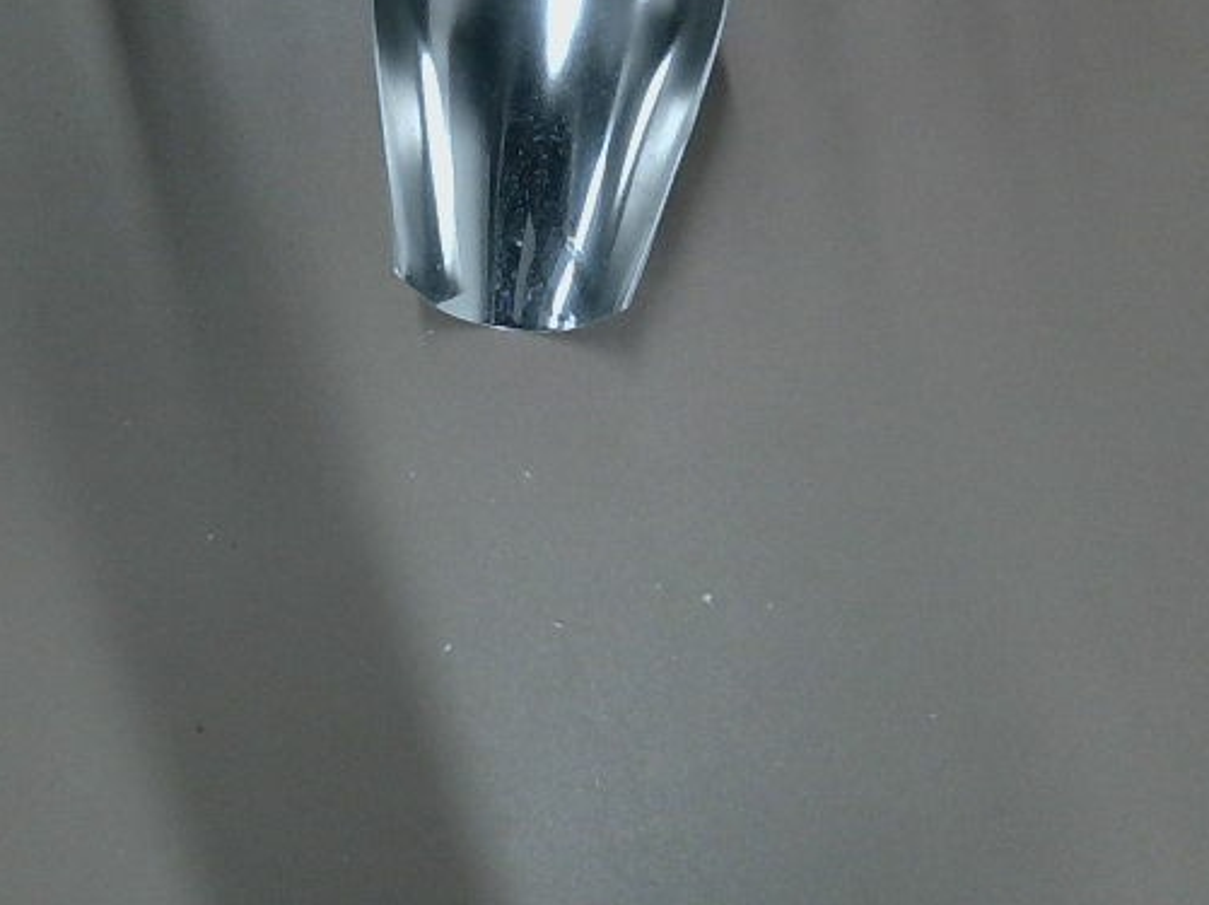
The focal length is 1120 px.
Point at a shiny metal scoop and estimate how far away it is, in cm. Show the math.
Location: (551, 88)
Endpoints: (375, 62), (715, 62)
Apparent span = 715 - 375 = 340 px
True span: about 9.4 cm
Depth = focal length * true span / apparent span = 1120 * 9.4 / 340 = 31.0 cm
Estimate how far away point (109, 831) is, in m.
0.35
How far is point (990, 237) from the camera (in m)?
0.34
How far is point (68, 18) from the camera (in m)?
0.34
